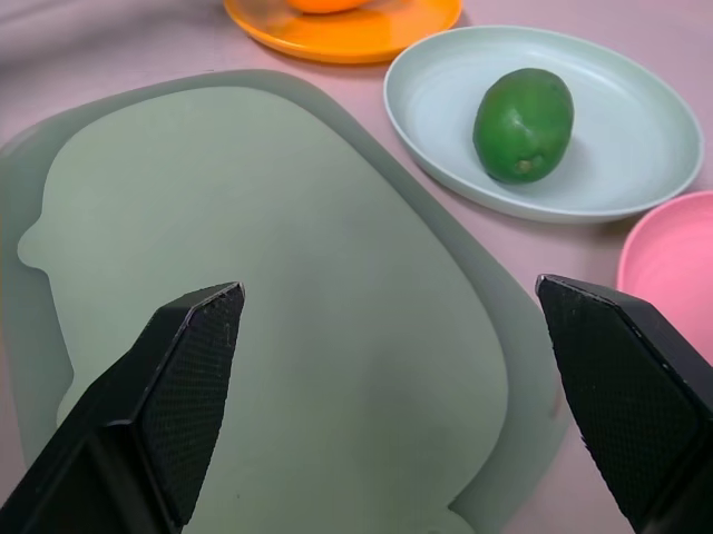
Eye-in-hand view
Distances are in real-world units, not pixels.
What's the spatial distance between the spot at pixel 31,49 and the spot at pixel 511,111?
~35 centimeters

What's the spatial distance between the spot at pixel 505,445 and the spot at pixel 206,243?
~17 centimeters

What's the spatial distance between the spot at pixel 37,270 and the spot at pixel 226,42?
~23 centimeters

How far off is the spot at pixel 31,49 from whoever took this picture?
It's 33 centimeters away.

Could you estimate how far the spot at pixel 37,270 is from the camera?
21 centimeters.

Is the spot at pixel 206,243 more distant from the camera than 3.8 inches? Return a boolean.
true

